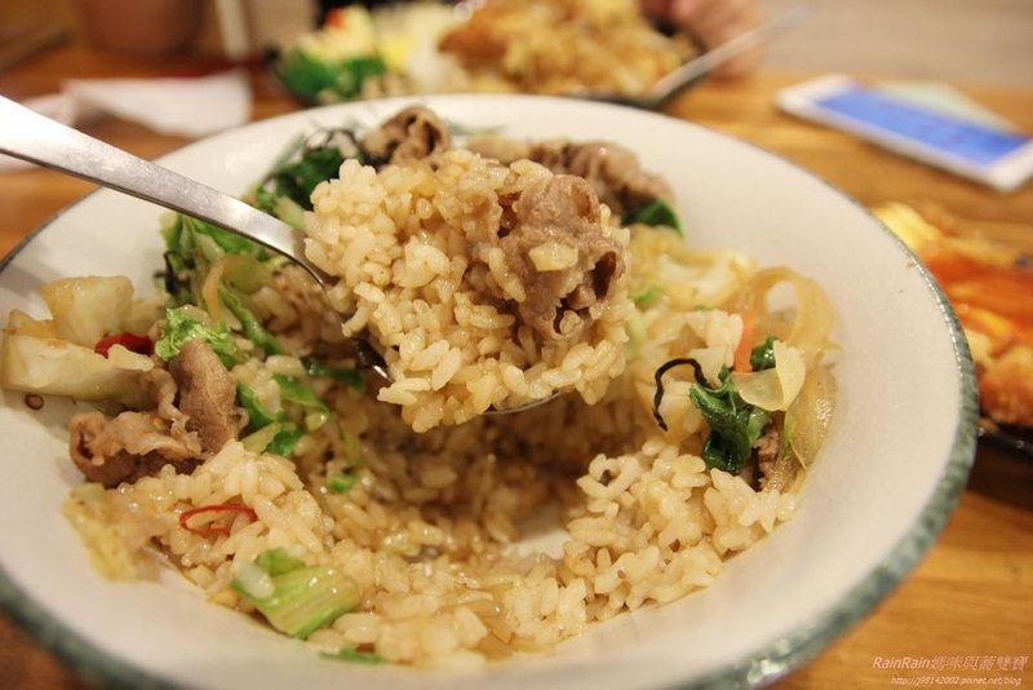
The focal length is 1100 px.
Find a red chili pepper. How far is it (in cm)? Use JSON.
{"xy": [214, 525], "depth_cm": 26.6}
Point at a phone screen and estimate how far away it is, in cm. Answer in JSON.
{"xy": [925, 124], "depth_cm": 55.6}
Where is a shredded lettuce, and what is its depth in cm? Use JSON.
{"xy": [297, 593], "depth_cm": 24.9}
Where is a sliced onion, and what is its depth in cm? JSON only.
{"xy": [811, 415], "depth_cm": 28.2}
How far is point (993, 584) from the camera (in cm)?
31.9
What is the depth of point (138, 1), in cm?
64.0
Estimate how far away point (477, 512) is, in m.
0.340
